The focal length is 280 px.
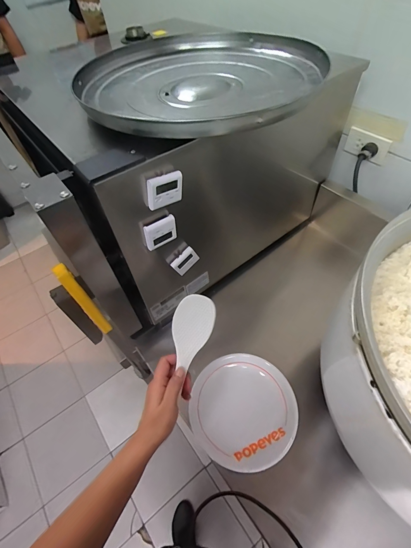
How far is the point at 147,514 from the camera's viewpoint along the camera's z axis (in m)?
1.062

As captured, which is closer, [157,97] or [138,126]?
[138,126]

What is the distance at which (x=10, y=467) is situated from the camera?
113.9 cm

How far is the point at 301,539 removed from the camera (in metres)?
0.740

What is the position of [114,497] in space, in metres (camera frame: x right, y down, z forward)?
(-0.117, 0.289, 0.356)

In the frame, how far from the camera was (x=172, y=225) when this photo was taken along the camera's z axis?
0.499 m

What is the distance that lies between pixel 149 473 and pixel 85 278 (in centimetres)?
85.9

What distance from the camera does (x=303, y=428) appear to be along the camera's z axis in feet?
2.708

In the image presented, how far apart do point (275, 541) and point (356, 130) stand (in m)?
1.049

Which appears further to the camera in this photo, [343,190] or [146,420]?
[343,190]

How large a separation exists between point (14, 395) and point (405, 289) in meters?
1.620

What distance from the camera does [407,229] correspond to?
0.430m

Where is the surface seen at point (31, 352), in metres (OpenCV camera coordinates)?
(-0.919, 0.416, 1.455)

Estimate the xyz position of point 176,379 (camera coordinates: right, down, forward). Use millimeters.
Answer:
(-42, 154, 403)

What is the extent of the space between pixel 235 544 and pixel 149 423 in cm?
101.9

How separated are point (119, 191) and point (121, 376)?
1069 mm

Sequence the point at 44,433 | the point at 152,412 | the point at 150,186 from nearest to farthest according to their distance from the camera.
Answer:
the point at 152,412
the point at 150,186
the point at 44,433

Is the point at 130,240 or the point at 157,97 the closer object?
the point at 157,97

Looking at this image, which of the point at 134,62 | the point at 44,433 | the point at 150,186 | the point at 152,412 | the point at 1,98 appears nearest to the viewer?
the point at 152,412

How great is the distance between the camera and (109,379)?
4.502ft

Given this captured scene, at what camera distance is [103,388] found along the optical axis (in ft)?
4.433

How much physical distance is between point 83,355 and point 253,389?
3.786ft

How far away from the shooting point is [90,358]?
1.453m
